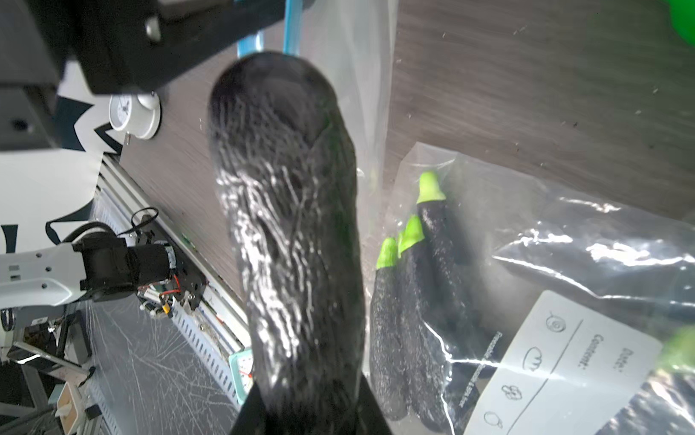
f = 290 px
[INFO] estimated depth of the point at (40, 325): 63.4 centimetres.
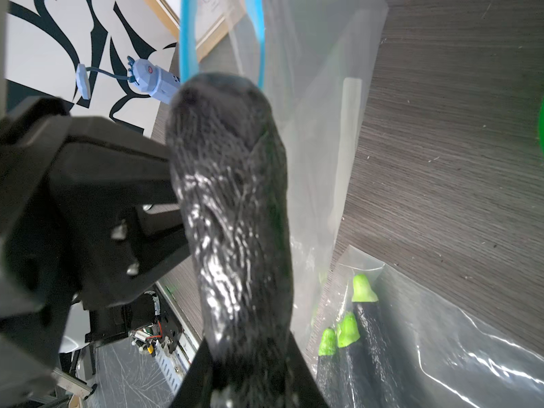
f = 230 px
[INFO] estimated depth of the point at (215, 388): 6.1 centimetres.
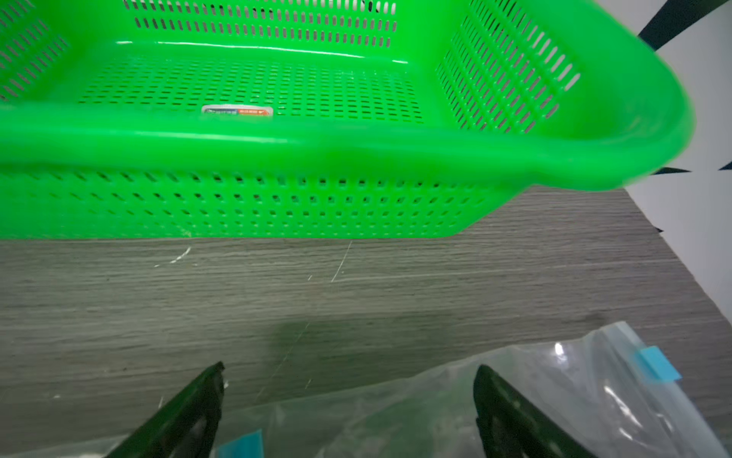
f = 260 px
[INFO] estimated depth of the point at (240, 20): 22.5 centimetres.
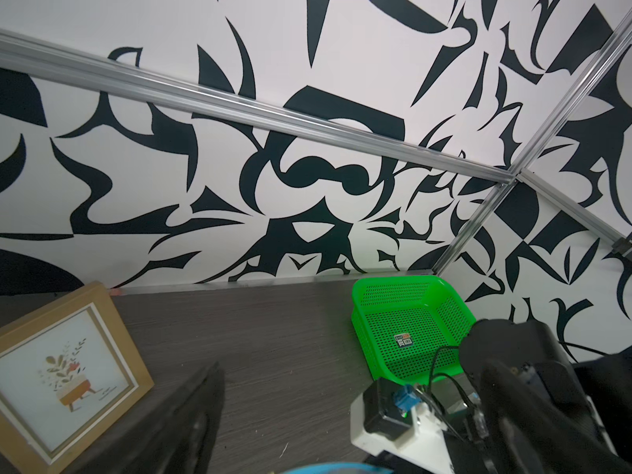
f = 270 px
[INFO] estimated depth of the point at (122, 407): 44.7 centimetres.
